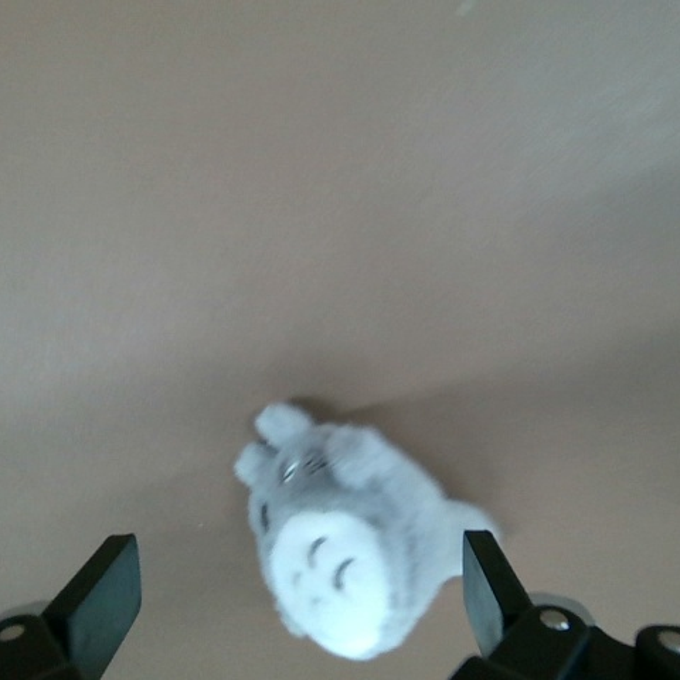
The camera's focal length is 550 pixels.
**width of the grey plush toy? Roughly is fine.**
That'd be about 0.11 metres.

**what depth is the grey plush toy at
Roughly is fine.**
Estimated at 0.21 metres.

